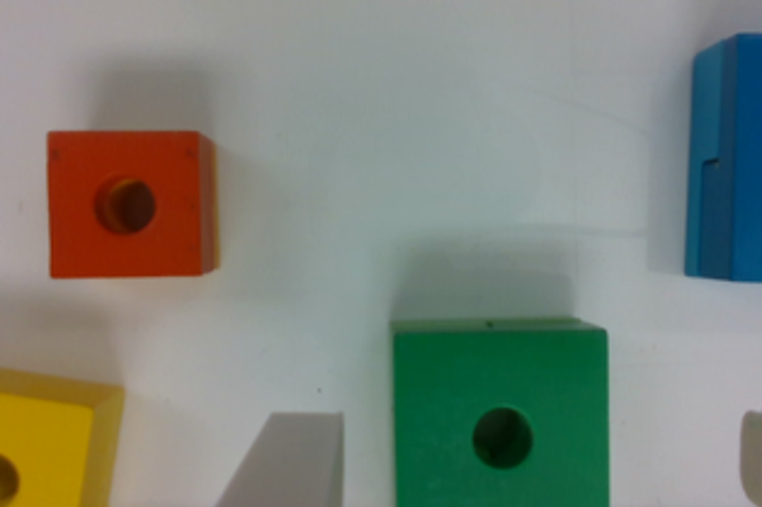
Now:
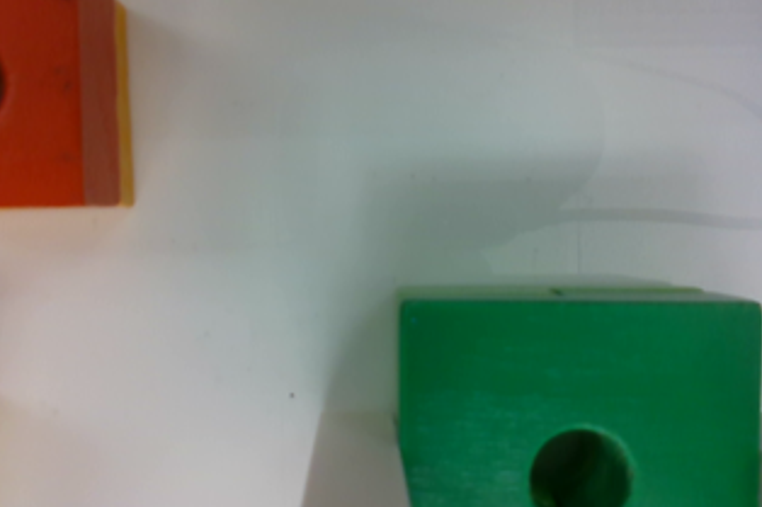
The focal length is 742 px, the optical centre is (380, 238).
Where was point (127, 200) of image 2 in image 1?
[216, 266]
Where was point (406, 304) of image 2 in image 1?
[396, 335]
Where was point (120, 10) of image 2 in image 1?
[214, 148]
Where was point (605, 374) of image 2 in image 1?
[516, 374]
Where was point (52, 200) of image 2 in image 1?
[184, 274]
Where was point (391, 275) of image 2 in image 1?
[387, 312]
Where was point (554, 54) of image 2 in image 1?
[489, 168]
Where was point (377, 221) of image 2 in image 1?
[377, 277]
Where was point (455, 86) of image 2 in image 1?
[426, 189]
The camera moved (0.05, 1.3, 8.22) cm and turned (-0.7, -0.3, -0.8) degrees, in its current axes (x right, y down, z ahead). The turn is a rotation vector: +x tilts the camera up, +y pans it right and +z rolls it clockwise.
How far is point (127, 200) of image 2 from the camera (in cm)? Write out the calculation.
Match in image 1: (216, 266)
Lens distortion: small
Without the rotation = (216, 266) rotated by (0.7, 0.3, 0.8) degrees = (220, 255)
Parallax in x = 220 − 127 = 93 px
Pixels from centre = 220 − 380 = -160 px
Depth = (focal length × move right − pixels from centre × move ahead) ÷ parallax = (742 × 0.05 − (-160) × 8.22) ÷ 93 = (37.1 − (-1315.2)) ÷ 93 = 1352.3 ÷ 93 = 14.5 cm
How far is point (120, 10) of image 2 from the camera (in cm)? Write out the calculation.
Match in image 1: (214, 148)
Lens distortion: small
Without the rotation = (214, 148) rotated by (0.7, 0.3, 0.8) degrees = (219, 137)
Parallax in y = 137 − 10 = 127 px
Pixels from centre = 137 − 238 = -101 px
Depth = (focal length × move down − pixels from centre × move ahead) ÷ parallax = (742 × 1.3 − (-101) × 8.22) ÷ 127 = (964.6 − (-830.22)) ÷ 127 = 1794.82 ÷ 127 = 14.1 cm
